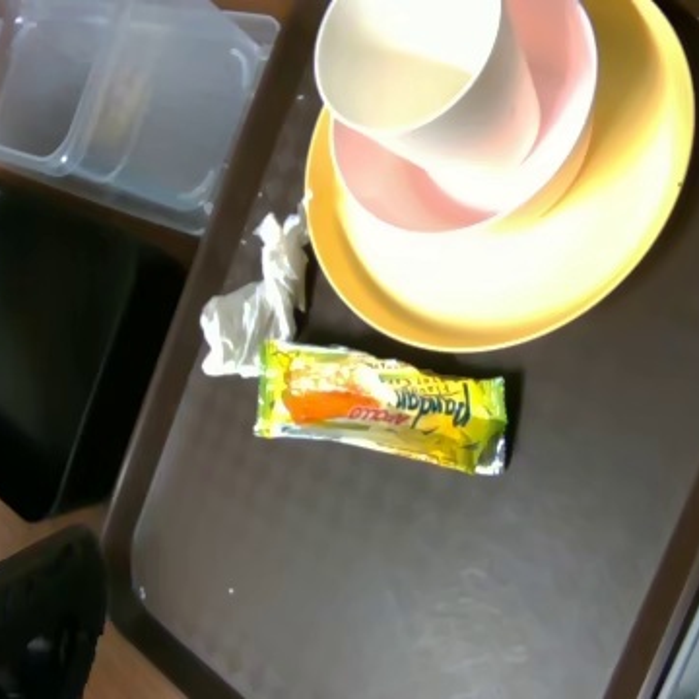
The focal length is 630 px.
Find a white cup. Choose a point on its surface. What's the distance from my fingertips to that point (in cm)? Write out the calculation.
Where the fingertips would meet: pixel (402, 578), depth ≈ 9.5 cm
White cup: pixel (420, 59), depth ≈ 23.1 cm
Forward = object depth - fingertip depth = 23.1 - 9.5 = 13.6 cm
Right of the fingertips ≈ 0.6 cm
Down from the fingertips ≈ -14.1 cm
Distance = √(forward² + right² + down²) = √(13.6² + 0.6² + (-14.1)²) = 19.6 cm
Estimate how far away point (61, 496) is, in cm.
36.5
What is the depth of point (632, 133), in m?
0.27
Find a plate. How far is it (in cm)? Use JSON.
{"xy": [472, 290], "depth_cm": 29.4}
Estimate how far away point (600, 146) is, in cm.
27.3
